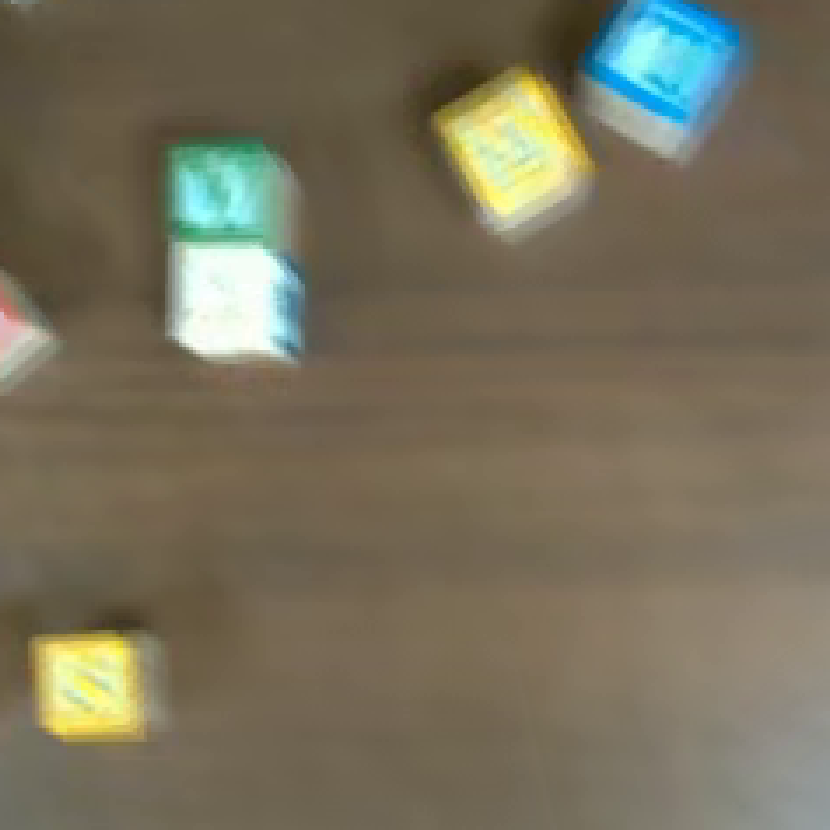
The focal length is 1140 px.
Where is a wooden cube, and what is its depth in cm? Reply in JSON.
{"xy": [520, 159], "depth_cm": 33.6}
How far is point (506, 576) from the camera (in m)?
0.370
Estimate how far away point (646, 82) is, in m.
0.328
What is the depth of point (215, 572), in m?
0.389
